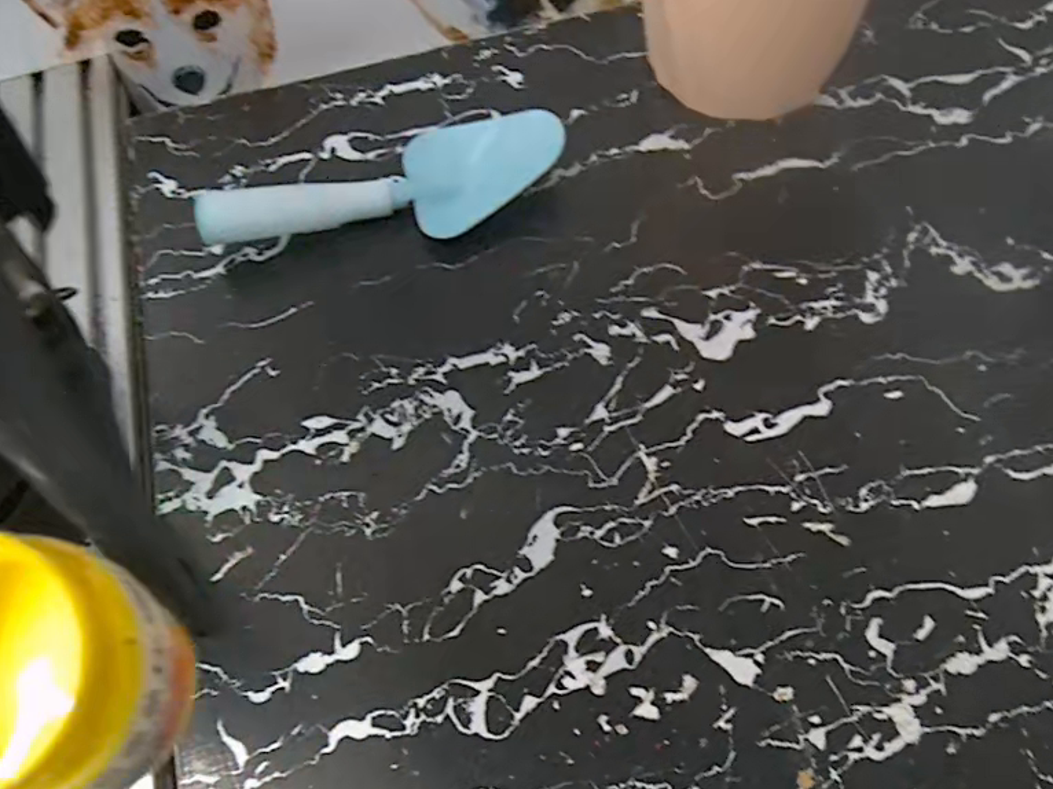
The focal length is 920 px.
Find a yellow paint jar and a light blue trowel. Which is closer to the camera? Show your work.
Yellow paint jar: at (11, 660), depth ≈ 10.8 cm
Light blue trowel: at (469, 162), depth ≈ 49.9 cm
Depths: 10.8 < 49.9
Closer: yellow paint jar
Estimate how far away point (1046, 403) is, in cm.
43.0
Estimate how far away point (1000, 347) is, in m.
0.444
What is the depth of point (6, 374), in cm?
12.7
